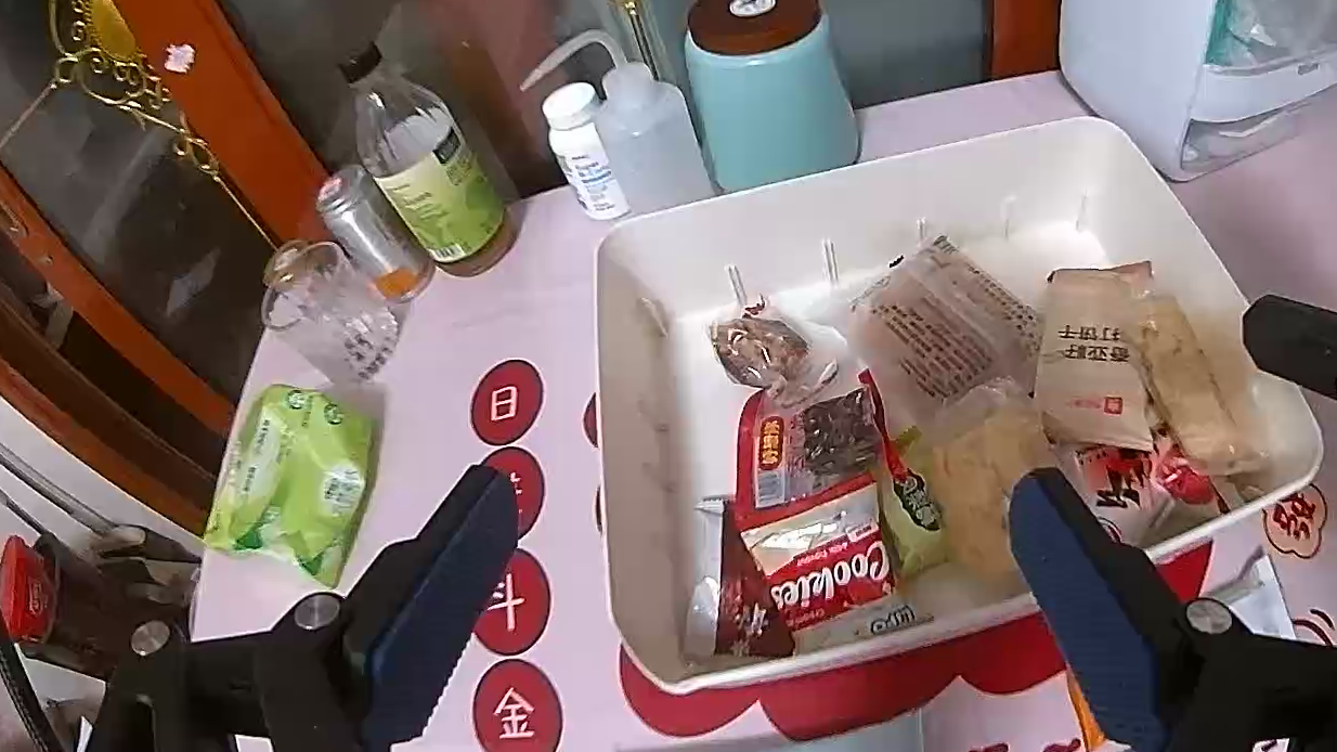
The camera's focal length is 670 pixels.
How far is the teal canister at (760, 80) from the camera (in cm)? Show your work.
True span ≈ 9.6 cm
Opposite edges: (693, 97), (837, 62)
Apparent span = √((837 - 693)² + (97 - 62)²) = 148 px
Depth = focal length · true span / apparent span = 670 · 9.6 / 148 = 43.5 cm
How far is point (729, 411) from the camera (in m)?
0.378
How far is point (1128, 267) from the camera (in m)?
0.342
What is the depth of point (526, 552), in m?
0.344
